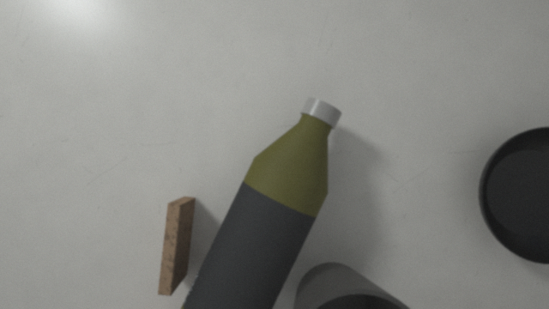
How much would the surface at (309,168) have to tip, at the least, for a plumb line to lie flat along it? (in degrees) 59
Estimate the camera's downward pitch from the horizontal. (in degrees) 89
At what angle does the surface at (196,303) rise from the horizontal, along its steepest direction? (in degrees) 46
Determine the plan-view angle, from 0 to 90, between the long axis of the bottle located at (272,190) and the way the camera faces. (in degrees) 24
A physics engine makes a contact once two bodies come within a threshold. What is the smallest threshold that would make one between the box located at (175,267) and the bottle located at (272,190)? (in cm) 0.9
